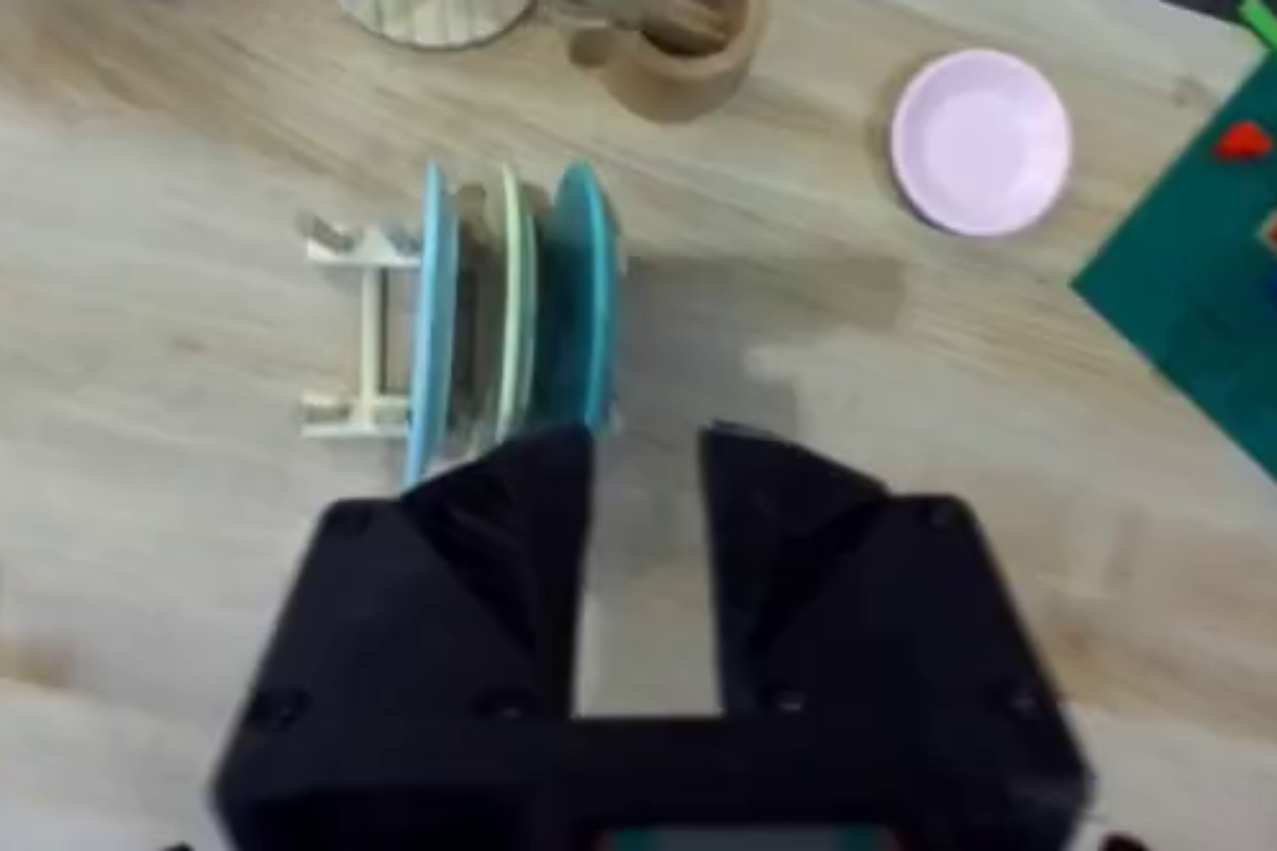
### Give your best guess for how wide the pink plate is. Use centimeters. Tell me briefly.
Just about 8.0 cm.

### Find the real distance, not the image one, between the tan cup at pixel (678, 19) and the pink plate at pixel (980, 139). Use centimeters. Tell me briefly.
Best guess: 14.8 cm.

